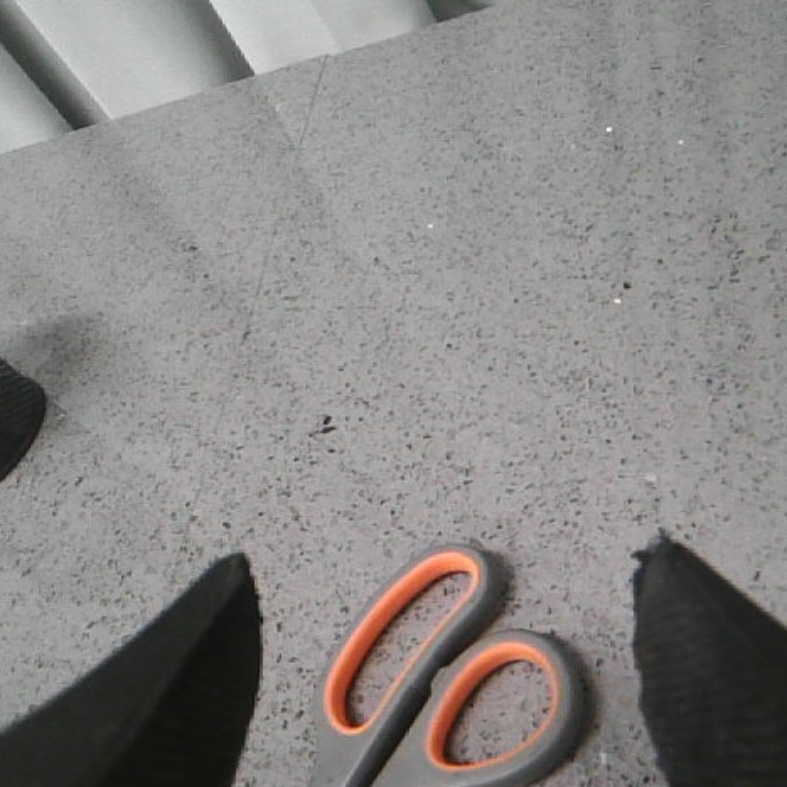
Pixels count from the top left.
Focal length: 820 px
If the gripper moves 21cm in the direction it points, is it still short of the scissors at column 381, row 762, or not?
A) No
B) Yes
A
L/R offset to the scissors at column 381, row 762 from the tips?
2.0cm to the left.
